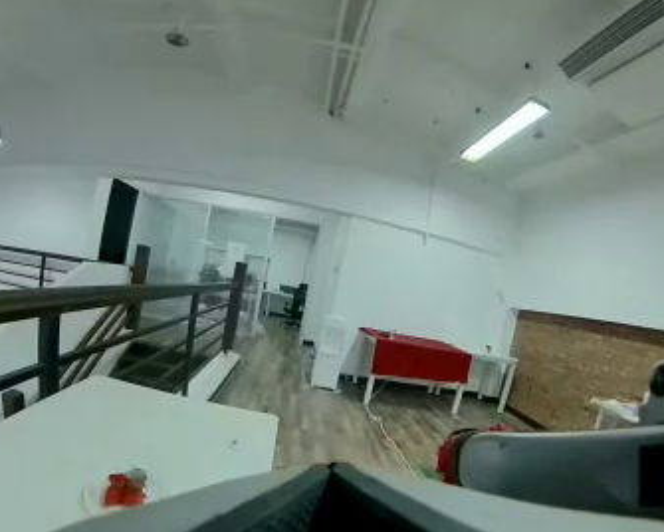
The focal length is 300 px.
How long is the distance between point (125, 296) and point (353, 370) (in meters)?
3.113

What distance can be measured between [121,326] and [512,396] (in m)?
5.339

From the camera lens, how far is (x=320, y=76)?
136.64 inches

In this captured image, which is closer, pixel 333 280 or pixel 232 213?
pixel 333 280

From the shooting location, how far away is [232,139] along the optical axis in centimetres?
378.1

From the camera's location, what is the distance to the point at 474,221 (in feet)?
13.461

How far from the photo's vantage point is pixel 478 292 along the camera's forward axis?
4.033m

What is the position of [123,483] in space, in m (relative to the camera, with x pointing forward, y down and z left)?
(0.347, 0.342, 0.346)

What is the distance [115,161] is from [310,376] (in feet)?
12.948

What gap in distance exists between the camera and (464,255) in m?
4.060

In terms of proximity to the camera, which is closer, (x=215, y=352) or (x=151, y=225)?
(x=215, y=352)

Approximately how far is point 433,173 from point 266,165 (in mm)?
2242

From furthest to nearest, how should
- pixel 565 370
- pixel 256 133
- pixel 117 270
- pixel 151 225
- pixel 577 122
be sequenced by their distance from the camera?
pixel 151 225 > pixel 256 133 > pixel 117 270 > pixel 565 370 > pixel 577 122

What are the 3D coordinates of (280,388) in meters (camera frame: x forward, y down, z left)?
(3.038, 1.319, 0.568)

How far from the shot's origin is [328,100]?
3.666m

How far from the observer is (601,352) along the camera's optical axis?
245.2cm

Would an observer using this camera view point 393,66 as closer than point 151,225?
Yes

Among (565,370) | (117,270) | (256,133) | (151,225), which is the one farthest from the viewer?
(151,225)

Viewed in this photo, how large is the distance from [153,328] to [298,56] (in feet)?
10.747

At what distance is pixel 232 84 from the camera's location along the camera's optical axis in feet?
12.544

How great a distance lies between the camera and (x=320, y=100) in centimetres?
393.3

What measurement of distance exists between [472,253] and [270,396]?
3300 millimetres

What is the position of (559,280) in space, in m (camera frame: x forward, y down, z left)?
(3.205, 0.091, -2.815)
